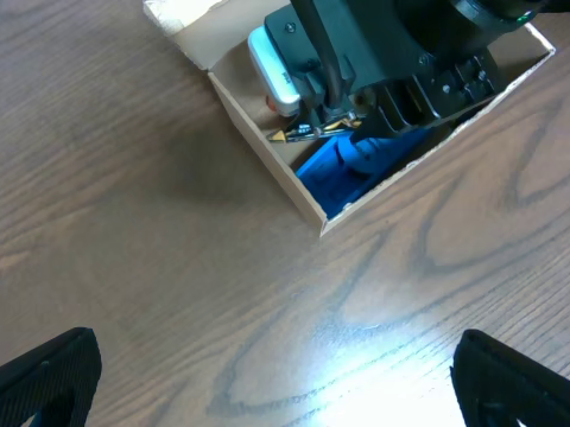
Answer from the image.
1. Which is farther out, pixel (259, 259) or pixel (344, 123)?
pixel (259, 259)
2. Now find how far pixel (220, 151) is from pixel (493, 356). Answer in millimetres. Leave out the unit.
311
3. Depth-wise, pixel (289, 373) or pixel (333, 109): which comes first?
pixel (333, 109)
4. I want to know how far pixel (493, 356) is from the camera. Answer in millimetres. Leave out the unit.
81
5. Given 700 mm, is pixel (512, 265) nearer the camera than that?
yes
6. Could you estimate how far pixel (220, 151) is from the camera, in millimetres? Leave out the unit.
360
